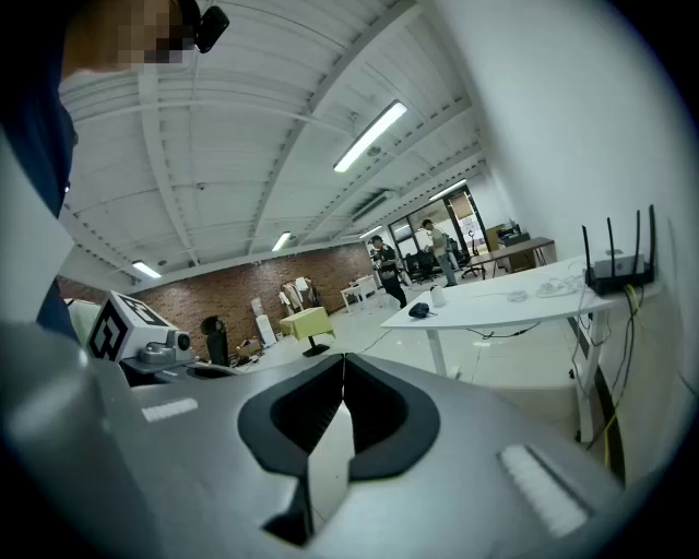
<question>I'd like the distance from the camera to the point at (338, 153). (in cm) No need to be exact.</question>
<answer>It's about 228 cm away.</answer>
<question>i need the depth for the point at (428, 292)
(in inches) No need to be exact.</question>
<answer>Close to 49 in.</answer>
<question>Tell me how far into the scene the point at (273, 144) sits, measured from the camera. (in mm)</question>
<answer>Its depth is about 1664 mm.</answer>
